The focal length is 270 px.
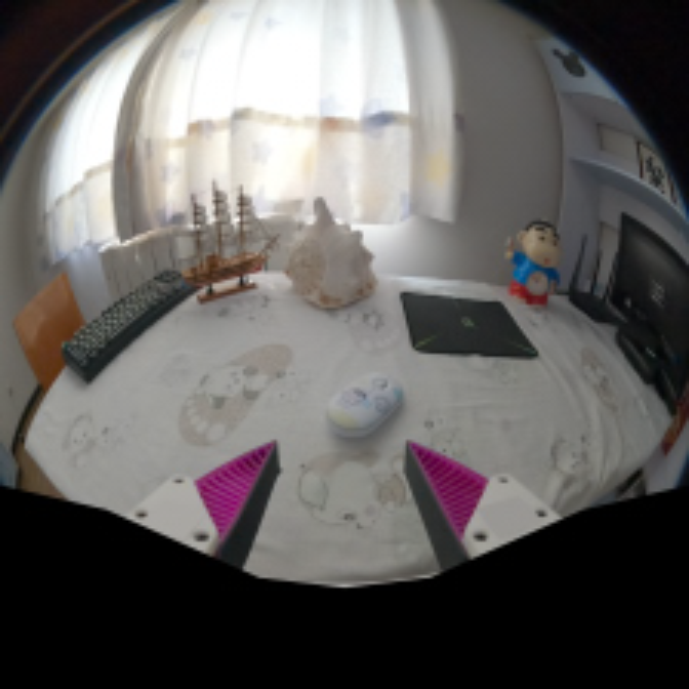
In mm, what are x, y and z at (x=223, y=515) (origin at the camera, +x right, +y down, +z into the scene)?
(-44, 63, 75)

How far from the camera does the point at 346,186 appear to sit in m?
0.637

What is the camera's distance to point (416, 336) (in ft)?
1.389

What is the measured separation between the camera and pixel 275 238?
1.760ft

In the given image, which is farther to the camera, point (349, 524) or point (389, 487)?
point (389, 487)

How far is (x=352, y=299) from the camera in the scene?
49.8 centimetres

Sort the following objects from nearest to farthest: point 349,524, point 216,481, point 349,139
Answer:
point 216,481 → point 349,524 → point 349,139

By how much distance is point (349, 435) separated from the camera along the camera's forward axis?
26.4 centimetres

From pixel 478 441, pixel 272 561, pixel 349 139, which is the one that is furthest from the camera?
pixel 349 139

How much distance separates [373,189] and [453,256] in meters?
0.370

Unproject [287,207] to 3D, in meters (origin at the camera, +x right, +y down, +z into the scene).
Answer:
(-0.176, -0.417, 0.740)

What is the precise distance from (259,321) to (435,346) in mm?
291

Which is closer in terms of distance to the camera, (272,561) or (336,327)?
(272,561)

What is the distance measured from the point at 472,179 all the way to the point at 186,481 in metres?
0.927

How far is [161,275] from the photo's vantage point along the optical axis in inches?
20.27

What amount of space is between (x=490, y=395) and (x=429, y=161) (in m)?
0.687

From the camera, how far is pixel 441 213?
699 millimetres

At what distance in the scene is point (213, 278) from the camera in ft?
1.560

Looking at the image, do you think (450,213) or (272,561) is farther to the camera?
(450,213)

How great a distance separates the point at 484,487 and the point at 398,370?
0.884 feet

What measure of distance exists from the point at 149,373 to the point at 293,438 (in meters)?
0.244

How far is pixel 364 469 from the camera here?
9.44 inches

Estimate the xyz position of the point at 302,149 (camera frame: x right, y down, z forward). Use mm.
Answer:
(-124, -574, 635)
